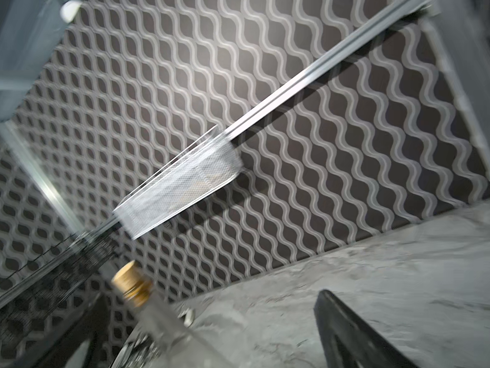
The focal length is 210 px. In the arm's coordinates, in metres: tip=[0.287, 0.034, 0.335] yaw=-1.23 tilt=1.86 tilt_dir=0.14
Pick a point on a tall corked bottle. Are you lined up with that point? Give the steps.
Tall corked bottle: pixel (189, 356)
Spot straight below the gripper: below the image
Gap right in the image ≈ -0.088 m
Gap up in the image ≈ 0.099 m
Image right, in the arm's axes = (cos(yaw), sin(yaw)) = (cos(-1.23), sin(-1.23)) = (0.334, -0.942)
Image up, in the arm's axes = (-sin(yaw), cos(yaw)) = (0.942, 0.334)
Move = gap right · image right + gap up · image up = -0.088 · (0.334, -0.942) + 0.099 · (0.942, 0.334) = (0.064, 0.116) m
Goal = tip + move = (0.287, 0.034) + (0.064, 0.116) = (0.351, 0.150) m
Distance to move = √(0.064² + 0.116²) = 0.132 m
Lined up (within 0.02 m)? 0.132 ≥ 0.02, so no
